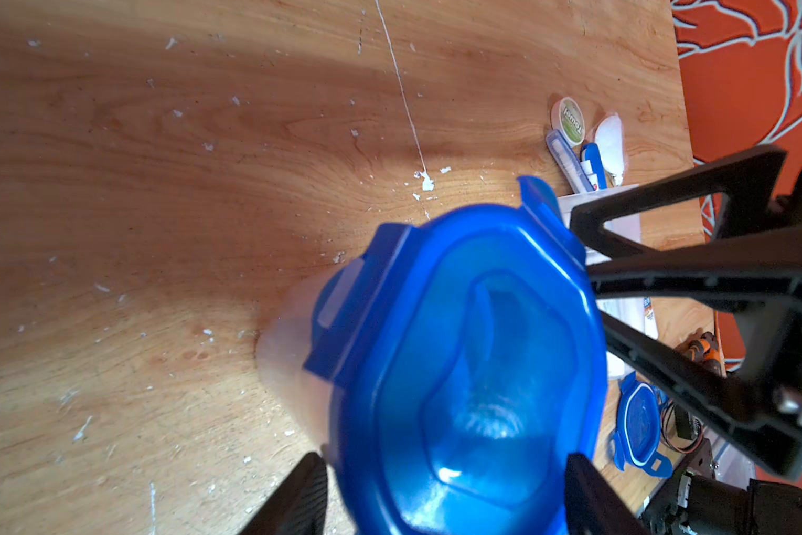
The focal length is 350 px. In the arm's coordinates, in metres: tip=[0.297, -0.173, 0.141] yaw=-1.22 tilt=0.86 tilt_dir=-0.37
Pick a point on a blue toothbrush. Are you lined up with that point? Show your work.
Blue toothbrush: at (565, 163)
Where the gripper would land, going straight down: (451, 471)
Gap right in the picture ≈ 0.221 m
Gap up in the picture ≈ 0.178 m
Picture right, in the arm's axes = (cos(yaw), sin(yaw)) = (cos(-1.22), sin(-1.22)) = (0.344, -0.939)
Picture up, in the arm's axes = (-sin(yaw), cos(yaw)) = (0.939, 0.344)
Move = gap right × picture right + gap up × picture up = 0.221 × (0.344, -0.939) + 0.178 × (0.939, 0.344) = (0.243, -0.146) m
Goal = tip + move = (0.297, -0.173) + (0.243, -0.146) = (0.540, -0.319) m
Distance to move = √(0.243² + (-0.146)²) = 0.283 m
Lined up (within 0.02 m)? 0.283 ≥ 0.02, so no
